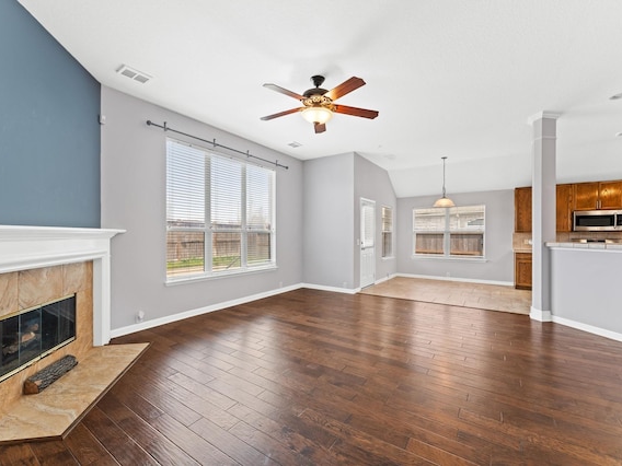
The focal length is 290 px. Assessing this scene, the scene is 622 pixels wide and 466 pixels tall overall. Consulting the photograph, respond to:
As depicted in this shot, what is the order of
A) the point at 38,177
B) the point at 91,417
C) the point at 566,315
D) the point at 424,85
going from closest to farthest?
the point at 91,417
the point at 38,177
the point at 424,85
the point at 566,315

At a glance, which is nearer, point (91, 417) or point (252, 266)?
point (91, 417)

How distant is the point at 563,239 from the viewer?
7.27 meters

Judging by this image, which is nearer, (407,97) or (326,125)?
(407,97)

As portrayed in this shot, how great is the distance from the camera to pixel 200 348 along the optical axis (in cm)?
316

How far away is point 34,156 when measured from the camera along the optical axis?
2.39m

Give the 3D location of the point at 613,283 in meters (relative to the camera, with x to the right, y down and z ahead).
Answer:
(3.72, 0.63, 3.71)

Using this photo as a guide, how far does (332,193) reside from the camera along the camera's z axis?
21.0 ft

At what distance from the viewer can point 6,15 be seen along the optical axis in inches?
82.0

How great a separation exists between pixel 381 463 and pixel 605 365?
2753 millimetres

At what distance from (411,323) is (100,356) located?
3821 millimetres

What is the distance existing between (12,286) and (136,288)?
154 cm

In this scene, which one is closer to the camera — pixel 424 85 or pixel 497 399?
pixel 497 399

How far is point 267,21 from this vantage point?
2.40 meters

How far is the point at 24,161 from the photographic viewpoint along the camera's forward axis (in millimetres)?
2288

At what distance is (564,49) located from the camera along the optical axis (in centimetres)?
282

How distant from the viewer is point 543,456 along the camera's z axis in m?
1.70

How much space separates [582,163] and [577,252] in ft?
12.0

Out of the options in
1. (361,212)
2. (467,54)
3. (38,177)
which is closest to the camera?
(38,177)

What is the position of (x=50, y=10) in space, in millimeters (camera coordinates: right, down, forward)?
(-2099, -1795, 2241)

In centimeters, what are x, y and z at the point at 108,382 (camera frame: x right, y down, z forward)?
(-170, 126, 236)

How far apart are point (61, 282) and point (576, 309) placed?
6.16 meters

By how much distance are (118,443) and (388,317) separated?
3604mm
